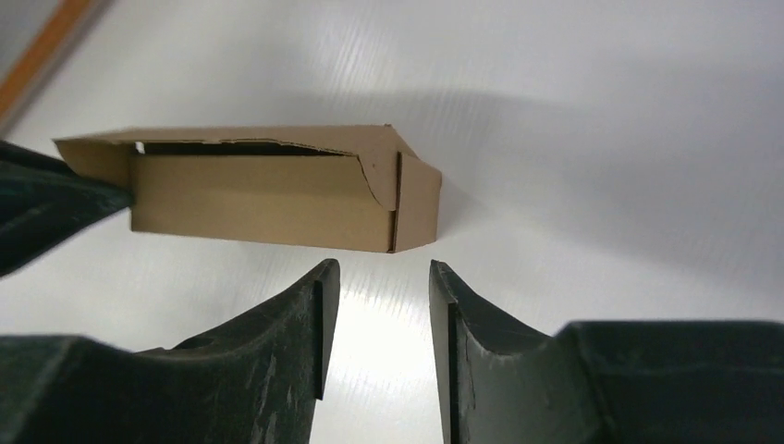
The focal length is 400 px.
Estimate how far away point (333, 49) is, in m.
0.310
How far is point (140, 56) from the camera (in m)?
0.370
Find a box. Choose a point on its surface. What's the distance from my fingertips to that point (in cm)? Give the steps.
Where the fingertips would meet: pixel (384, 270), depth ≈ 14.9 cm
Box: pixel (259, 199), depth ≈ 22.0 cm
Ahead = object depth - fingertip depth = 22.0 - 14.9 = 7.1 cm
Right of the fingertips ≈ -7.1 cm
Down from the fingertips ≈ -3.0 cm
Distance = sqrt(ahead^2 + right^2 + down^2) = sqrt(7.1^2 + (-7.1)^2 + (-3.0)^2) = 10.5 cm
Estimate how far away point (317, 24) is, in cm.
31.4
